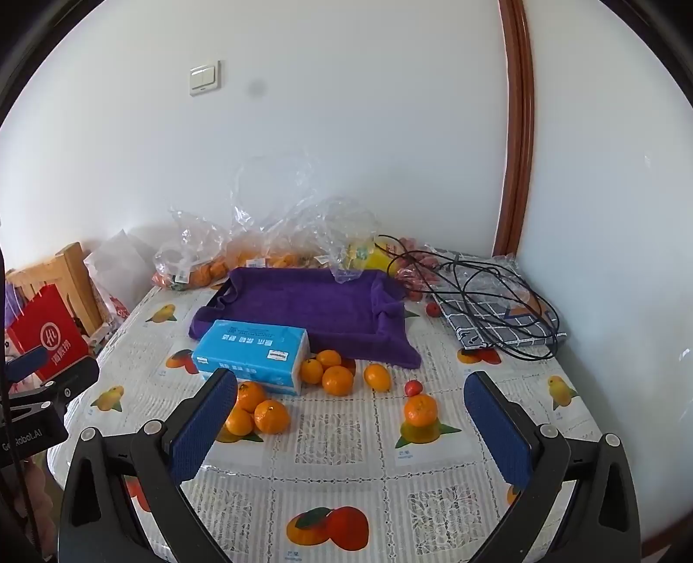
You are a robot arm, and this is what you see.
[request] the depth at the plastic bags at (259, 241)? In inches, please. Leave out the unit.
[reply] 22.1
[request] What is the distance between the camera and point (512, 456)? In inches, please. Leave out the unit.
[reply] 2.4
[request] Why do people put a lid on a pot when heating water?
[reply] A lid traps heat and steam, so the water boils faster.
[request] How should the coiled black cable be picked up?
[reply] Grip several of its loops together and lift slowly so it doesn't tangle or drag other things along.
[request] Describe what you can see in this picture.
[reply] A robot's gripper arms reach over a table with a fruit-patterned cover, holding loose orange fruit, a blue box, a purple cloth-covered item, clear plastic bags and a coil of black cable against a white wall.
